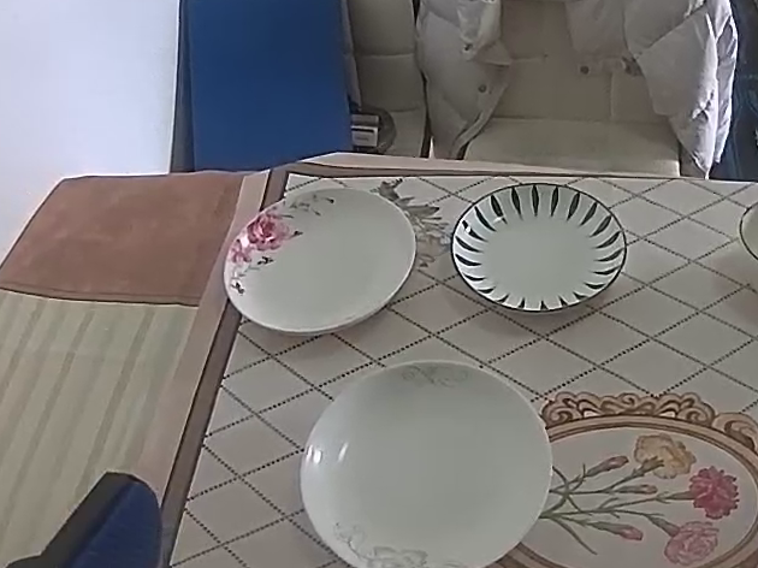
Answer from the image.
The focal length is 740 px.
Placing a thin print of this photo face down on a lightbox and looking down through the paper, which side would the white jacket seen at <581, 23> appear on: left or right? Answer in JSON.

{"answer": "left"}

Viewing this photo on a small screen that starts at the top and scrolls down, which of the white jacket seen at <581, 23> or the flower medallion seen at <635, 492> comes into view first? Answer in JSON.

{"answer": "the white jacket"}

